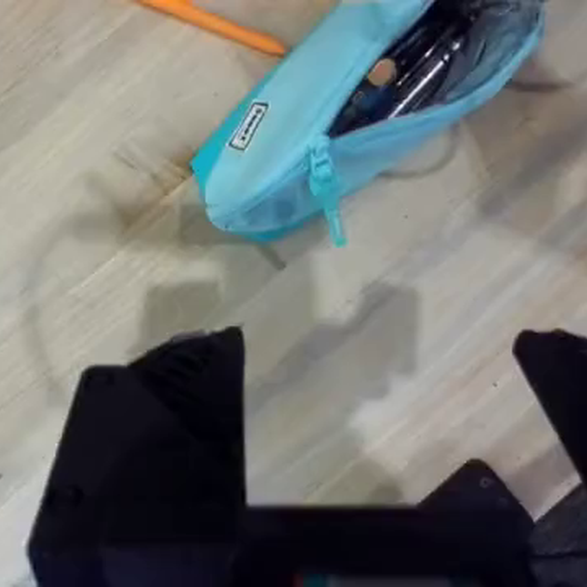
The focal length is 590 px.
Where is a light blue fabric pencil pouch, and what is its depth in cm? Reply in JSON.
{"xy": [278, 170], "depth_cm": 32.9}
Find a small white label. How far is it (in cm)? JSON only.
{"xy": [242, 139], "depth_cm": 35.8}
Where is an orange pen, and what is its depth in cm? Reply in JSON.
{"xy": [212, 23], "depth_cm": 39.7}
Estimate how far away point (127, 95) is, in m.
0.40
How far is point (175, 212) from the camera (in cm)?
40.9
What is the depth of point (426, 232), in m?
0.42
